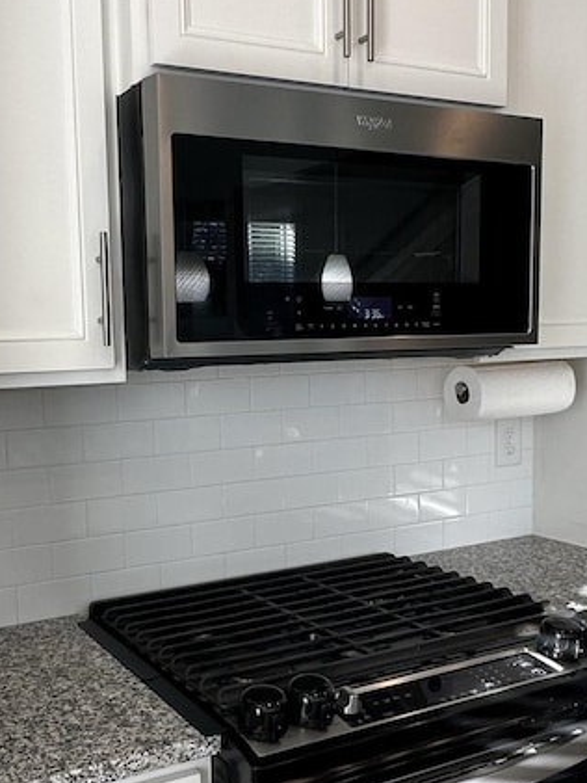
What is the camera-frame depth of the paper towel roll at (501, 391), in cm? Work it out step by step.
Opposite edges: (442, 393), (577, 388)
Actual size across the line of sight ≈ 30.5 cm
Apparent size = √((577 − 442)² + (393 − 388)²) = 135 px
Focal length ≈ 980 px
Distance from the camera = focal length × actual size ÷ apparent size = 980 × 30.5 ÷ 135 = 221.4 cm
